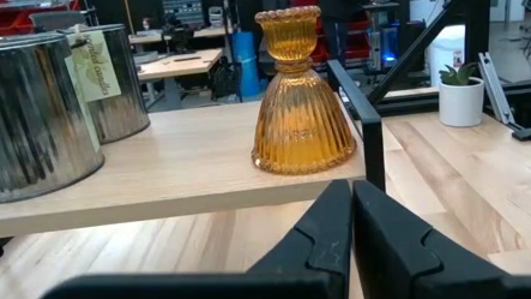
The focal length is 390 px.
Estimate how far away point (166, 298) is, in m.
0.035
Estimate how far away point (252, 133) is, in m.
0.297
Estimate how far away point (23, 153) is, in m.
0.224
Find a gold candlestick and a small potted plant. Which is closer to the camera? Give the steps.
Gold candlestick: at (303, 137), depth ≈ 22.4 cm
Small potted plant: at (460, 94), depth ≈ 67.1 cm
Depths: 22.4 < 67.1
Answer: gold candlestick
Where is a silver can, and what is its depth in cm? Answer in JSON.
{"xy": [13, 117], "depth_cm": 21.7}
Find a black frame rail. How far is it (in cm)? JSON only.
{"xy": [362, 112], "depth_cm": 21.9}
